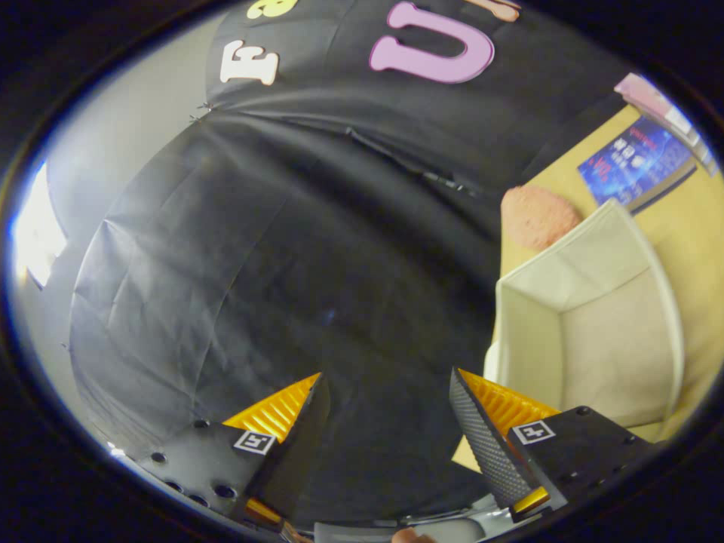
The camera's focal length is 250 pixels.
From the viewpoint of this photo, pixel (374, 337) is 57.8 cm away.
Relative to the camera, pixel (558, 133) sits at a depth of 41.7 cm.
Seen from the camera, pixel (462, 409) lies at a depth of 10.1 cm.
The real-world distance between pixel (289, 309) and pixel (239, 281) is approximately 14.2 cm.
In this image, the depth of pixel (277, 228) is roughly 58.2 cm.
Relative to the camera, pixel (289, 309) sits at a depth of 54.5 cm.
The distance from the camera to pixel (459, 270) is 70.5 cm.
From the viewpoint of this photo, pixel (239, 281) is 53.3 cm away.
